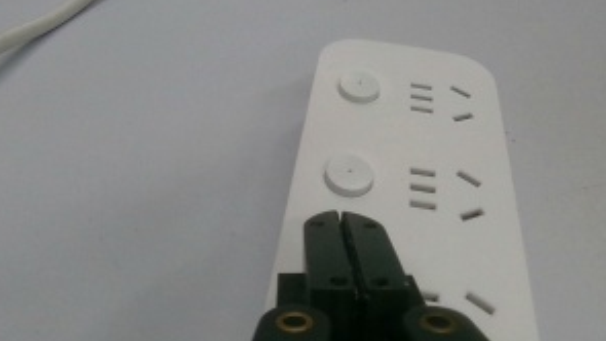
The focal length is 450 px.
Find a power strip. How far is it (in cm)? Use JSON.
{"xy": [403, 157], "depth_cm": 14.1}
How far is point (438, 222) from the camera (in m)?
0.127
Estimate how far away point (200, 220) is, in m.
0.157
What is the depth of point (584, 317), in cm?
14.6
